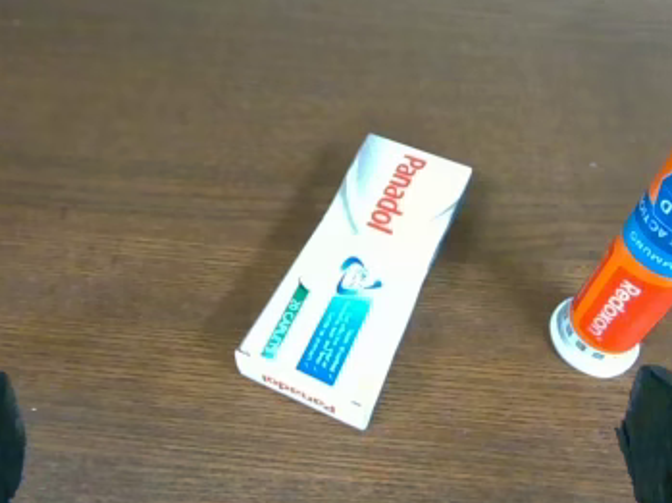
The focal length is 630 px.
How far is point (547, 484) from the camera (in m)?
0.216
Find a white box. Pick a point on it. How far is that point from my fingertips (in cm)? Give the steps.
Where the fingertips would meet: at (322, 403), depth ≈ 9.5 cm
White box: at (316, 351), depth ≈ 21.6 cm
Forward = object depth - fingertip depth = 21.6 - 9.5 = 12.1 cm
Right of the fingertips ≈ -0.3 cm
Down from the fingertips ≈ 2.5 cm
Straight-line distance = sqrt(forward^2 + right^2 + down^2) = sqrt(12.1^2 + (-0.3)^2 + 2.5^2) = 12.4 cm
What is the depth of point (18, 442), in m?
0.095
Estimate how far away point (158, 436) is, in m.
0.223
